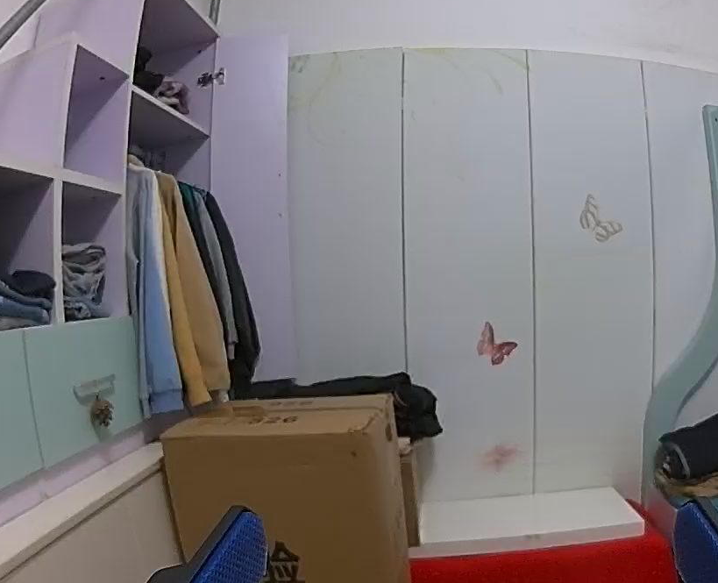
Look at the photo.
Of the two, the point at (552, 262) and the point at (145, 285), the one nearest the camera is the point at (145, 285).
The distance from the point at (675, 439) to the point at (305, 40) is 5.7ft.
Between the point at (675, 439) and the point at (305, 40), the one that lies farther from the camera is the point at (305, 40).
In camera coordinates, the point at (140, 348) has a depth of 3.8ft.
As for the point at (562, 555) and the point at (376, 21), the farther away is the point at (376, 21).
